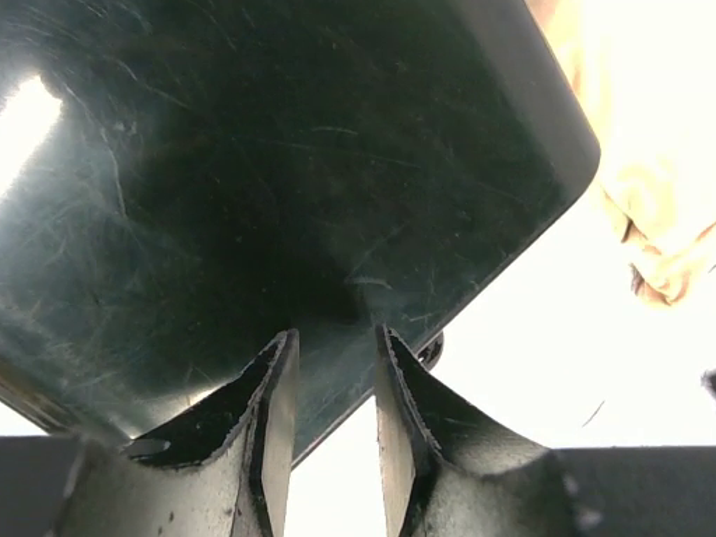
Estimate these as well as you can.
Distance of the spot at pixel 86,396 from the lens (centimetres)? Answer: About 13.5 cm.
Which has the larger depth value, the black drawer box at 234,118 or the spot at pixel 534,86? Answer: That's the spot at pixel 534,86.
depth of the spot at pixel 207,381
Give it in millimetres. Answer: About 146 mm.
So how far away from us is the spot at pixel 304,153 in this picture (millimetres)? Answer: Looks like 137 mm.
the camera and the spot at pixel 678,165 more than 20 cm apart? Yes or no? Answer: Yes.
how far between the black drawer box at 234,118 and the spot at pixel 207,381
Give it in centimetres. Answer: Looks like 6.9 cm.
